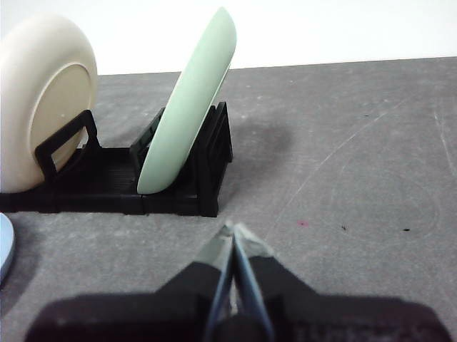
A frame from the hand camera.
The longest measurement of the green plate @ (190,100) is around 17.4cm.
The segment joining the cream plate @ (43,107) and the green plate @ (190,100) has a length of 16.3cm.
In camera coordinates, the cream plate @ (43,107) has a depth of 30.8cm.
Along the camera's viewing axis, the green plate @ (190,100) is 24.2cm out.
